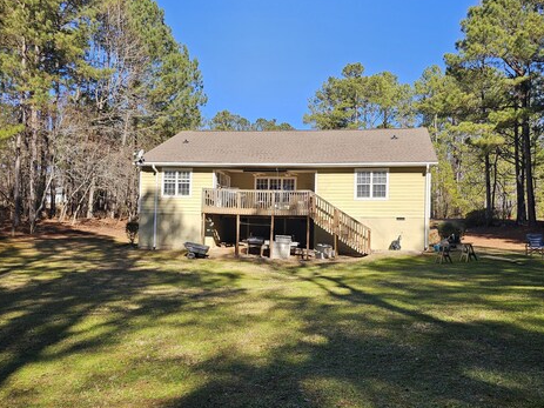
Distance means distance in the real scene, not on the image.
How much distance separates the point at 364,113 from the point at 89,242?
1181 inches

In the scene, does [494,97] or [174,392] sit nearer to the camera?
[174,392]

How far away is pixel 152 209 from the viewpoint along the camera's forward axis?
2132 cm

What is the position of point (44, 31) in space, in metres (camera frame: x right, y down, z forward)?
(-13.34, -10.09, 25.79)

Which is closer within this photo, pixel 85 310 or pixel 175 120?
pixel 85 310

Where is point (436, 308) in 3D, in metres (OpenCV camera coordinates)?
(3.12, 1.99, 7.49)

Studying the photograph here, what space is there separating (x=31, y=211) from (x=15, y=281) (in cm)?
1604

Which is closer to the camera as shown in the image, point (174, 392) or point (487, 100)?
point (174, 392)

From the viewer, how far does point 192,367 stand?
5284 mm

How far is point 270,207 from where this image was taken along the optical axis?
18.5 m

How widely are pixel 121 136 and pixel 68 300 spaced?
25.7m

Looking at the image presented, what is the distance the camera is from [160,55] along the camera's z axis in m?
35.0

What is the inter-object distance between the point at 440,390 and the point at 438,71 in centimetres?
4501

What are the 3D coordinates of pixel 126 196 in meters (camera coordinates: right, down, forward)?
(-11.96, -0.50, 34.90)

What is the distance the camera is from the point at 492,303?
7.58 m

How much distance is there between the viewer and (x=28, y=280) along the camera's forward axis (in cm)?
1239

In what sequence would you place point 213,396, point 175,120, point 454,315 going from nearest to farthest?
point 213,396
point 454,315
point 175,120

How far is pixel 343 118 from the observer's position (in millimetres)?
41996

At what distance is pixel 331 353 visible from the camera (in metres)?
5.51

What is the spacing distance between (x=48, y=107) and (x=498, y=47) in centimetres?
2891

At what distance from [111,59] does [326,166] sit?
22.1 metres

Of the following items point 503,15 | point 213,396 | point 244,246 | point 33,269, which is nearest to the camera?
point 213,396

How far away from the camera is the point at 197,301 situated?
939cm
